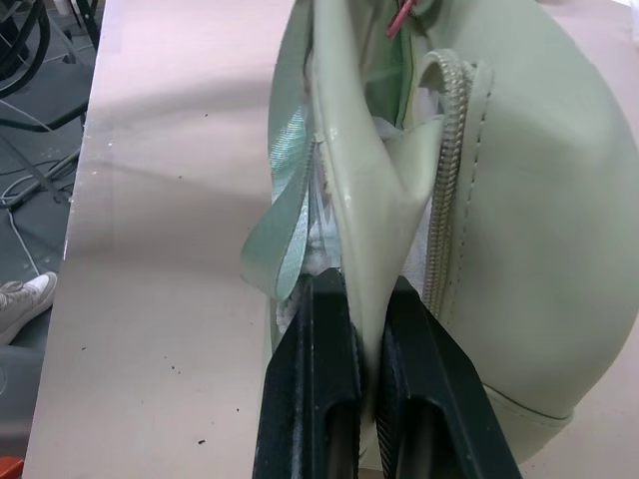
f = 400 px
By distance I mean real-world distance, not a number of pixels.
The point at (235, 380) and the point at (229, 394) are 0.7 cm apart.
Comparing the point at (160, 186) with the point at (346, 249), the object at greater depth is the point at (160, 186).
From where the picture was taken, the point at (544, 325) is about 8.8 cm away.
